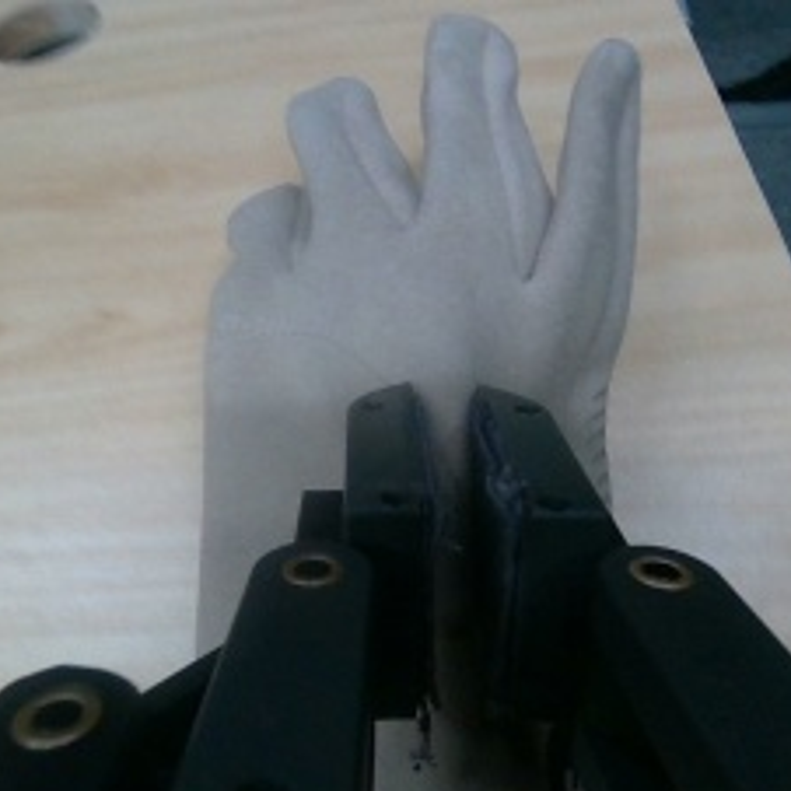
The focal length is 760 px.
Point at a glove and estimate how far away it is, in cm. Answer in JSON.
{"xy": [435, 281], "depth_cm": 15.6}
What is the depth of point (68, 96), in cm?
28.7
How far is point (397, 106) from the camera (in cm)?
26.0
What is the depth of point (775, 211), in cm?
102.1
